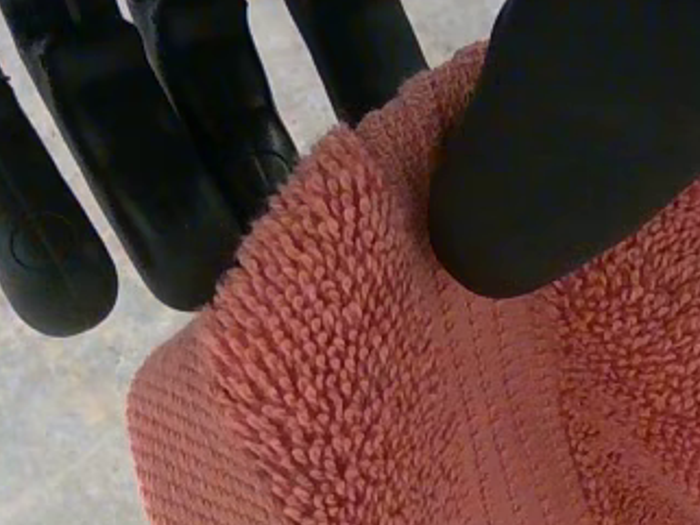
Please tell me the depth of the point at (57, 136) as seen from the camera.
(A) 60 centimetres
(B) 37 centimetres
A
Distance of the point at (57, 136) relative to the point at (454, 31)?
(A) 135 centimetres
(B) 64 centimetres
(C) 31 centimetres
C
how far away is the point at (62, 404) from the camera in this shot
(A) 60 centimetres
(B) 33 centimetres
A
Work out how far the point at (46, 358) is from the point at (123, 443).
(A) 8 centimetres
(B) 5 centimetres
A
